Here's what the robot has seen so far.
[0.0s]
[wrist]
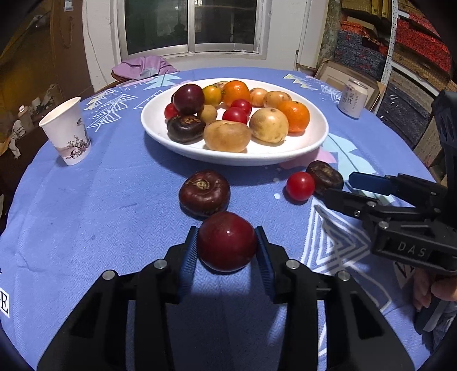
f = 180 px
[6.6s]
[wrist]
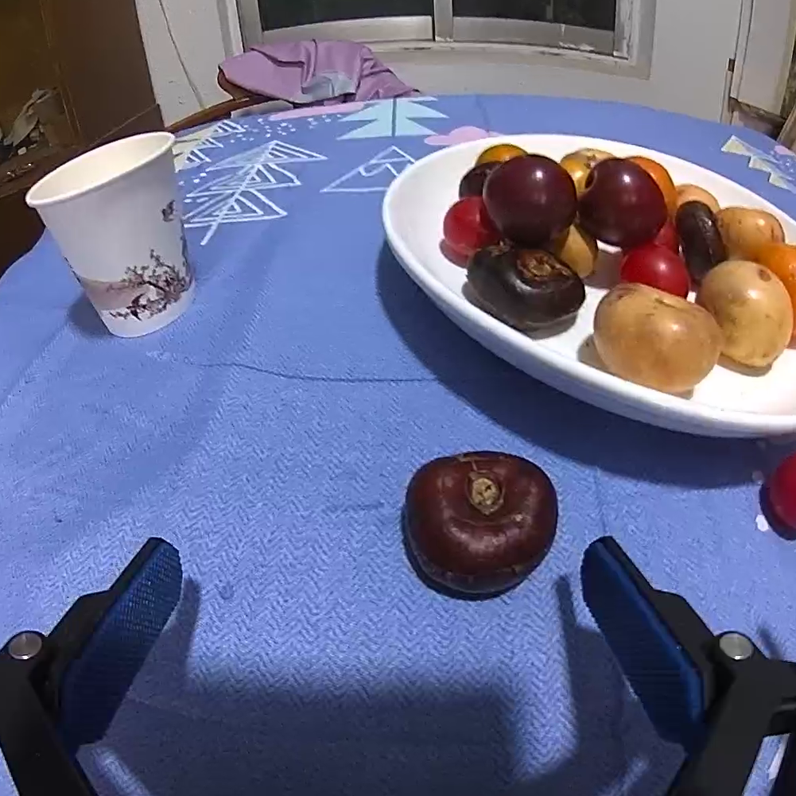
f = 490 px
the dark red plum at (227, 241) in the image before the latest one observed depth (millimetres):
97
